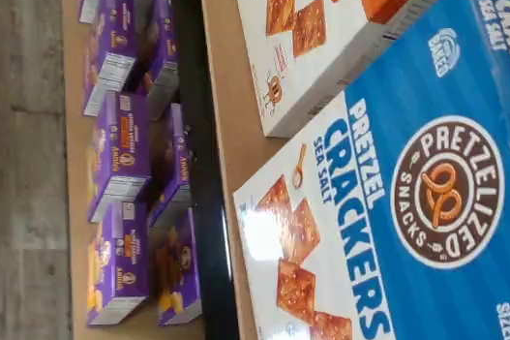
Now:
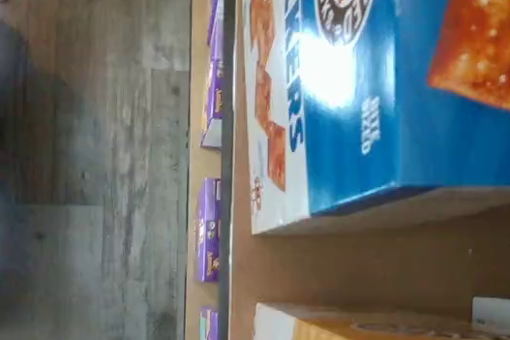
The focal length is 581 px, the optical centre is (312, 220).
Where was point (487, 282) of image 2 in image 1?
out of view
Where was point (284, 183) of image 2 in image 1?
out of view
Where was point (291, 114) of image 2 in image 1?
[363, 308]
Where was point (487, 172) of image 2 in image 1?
out of view
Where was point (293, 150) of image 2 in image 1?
[370, 338]
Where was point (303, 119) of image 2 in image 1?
[387, 312]
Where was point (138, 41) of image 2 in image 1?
[9, 223]
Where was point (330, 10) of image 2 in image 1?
[420, 232]
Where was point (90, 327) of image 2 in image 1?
out of view
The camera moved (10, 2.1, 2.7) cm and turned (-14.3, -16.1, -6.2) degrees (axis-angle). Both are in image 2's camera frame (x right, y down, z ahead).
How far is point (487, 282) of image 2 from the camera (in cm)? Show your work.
Same point in image 1: out of view, so can't triangulate
Estimated depth ≈ 35.8 cm
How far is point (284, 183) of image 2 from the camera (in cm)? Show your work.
Same point in image 1: out of view, so can't triangulate
Estimated depth ≈ 23.5 cm
